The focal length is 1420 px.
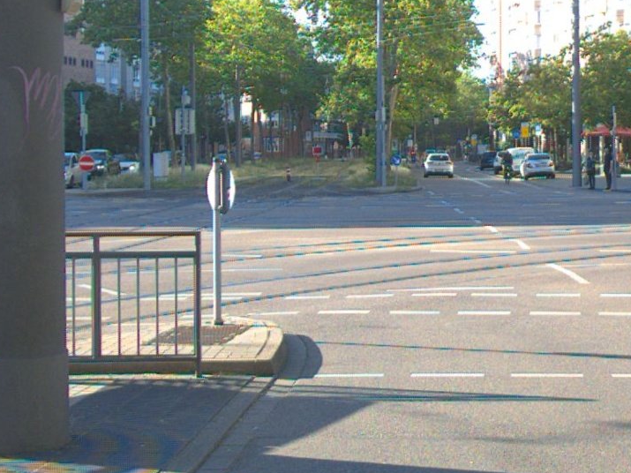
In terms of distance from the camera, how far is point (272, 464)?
7.45m

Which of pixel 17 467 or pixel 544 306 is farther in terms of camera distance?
pixel 544 306

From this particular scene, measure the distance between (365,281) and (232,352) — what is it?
794cm

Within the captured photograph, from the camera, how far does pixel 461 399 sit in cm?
916

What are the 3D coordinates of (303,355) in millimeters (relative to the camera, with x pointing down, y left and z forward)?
(889, 86, 11468)

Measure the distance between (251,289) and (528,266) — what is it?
454 centimetres

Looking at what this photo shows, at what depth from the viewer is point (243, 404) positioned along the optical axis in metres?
9.03

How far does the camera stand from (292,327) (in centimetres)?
1305

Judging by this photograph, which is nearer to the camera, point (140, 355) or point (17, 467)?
point (17, 467)

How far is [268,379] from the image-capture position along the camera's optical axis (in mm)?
10092

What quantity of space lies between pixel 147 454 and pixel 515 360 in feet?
13.0

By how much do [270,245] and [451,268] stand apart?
6191 mm

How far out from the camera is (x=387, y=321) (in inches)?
530

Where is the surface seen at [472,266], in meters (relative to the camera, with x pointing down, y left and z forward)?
(0.42, -2.20, 20.02)

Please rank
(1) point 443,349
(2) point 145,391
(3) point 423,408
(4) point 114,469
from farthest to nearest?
(1) point 443,349 → (2) point 145,391 → (3) point 423,408 → (4) point 114,469

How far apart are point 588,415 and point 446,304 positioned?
6.38 m

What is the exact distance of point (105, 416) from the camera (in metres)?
8.72

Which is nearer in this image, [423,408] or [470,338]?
[423,408]

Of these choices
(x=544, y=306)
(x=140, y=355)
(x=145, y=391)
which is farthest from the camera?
(x=544, y=306)

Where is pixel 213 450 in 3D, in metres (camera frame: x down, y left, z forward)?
(1.06, 0.52, 7.68)

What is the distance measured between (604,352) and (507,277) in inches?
267

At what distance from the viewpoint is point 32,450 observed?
25.2 feet

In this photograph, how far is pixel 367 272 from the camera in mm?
19400
